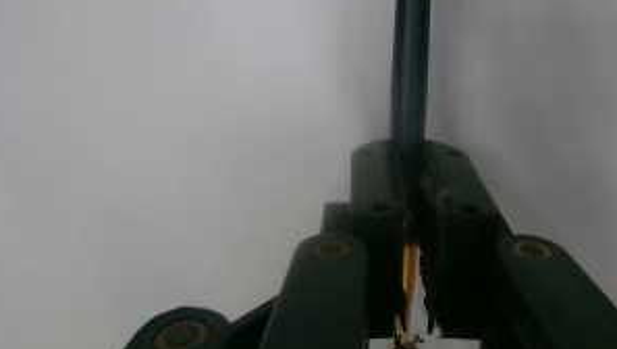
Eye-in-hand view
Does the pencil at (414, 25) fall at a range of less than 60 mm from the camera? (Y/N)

N

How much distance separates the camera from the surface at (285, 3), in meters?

about 0.12 m

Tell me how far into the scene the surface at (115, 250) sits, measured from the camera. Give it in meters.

about 0.14 m

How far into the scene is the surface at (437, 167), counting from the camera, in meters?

about 0.09 m

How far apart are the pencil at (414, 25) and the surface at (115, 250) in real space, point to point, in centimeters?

about 11 cm

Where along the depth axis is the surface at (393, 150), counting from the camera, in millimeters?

about 90 mm

